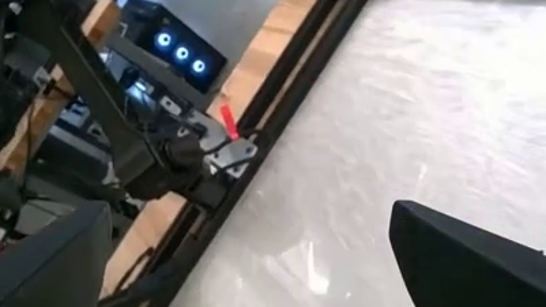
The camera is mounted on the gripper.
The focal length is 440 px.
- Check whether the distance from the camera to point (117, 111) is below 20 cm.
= no
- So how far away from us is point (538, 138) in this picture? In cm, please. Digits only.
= 41.1
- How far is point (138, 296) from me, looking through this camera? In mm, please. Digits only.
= 576
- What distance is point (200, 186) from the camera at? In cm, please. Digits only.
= 57.4
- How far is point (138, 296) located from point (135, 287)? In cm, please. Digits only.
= 1.3
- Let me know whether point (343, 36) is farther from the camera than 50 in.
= no
